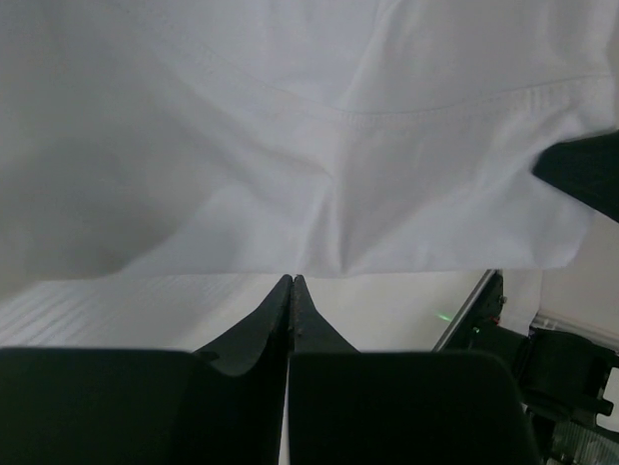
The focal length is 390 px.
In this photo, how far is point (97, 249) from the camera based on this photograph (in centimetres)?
15.6

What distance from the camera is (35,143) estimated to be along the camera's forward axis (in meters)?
0.134

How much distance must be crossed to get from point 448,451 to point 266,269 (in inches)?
7.70

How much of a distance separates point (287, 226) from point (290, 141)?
4.7 centimetres

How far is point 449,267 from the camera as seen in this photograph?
0.198 metres

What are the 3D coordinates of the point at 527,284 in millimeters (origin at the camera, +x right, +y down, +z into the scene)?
(364, 87, 652)

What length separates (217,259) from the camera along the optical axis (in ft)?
0.647

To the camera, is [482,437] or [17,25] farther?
[17,25]

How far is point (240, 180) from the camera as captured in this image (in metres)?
0.196

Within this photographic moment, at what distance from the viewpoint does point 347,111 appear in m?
0.230

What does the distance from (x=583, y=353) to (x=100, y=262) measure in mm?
454

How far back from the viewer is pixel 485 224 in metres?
0.184

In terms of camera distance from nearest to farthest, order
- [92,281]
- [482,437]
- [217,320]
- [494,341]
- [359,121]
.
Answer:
[482,437], [92,281], [217,320], [359,121], [494,341]

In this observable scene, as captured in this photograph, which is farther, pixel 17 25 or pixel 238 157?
pixel 238 157

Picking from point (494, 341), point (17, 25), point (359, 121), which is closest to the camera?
point (17, 25)

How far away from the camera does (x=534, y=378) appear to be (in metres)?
0.409

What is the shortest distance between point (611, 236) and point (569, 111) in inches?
22.29

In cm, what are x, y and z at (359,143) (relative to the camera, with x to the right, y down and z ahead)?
(2.9, -5.1, 22.5)

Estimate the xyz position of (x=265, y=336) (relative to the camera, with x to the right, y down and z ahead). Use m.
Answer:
(-0.010, 0.023, 0.088)

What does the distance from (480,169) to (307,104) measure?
0.097 m

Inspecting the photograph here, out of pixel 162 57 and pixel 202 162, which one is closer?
pixel 162 57

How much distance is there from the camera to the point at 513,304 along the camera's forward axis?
0.614m
